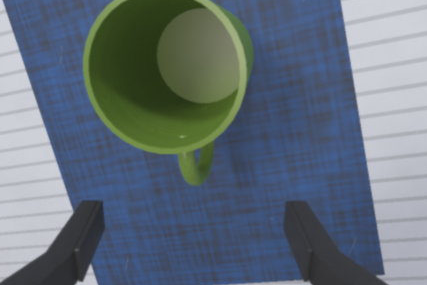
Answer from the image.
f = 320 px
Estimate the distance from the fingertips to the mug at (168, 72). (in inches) 6.2
